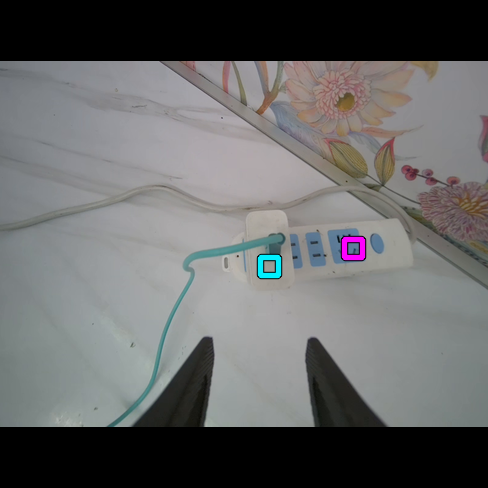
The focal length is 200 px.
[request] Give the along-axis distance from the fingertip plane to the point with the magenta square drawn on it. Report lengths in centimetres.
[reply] 11.7
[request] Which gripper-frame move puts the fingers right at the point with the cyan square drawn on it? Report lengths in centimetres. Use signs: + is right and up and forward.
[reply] (0.6, 1.1, 5.0)
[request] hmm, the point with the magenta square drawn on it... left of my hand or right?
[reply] right
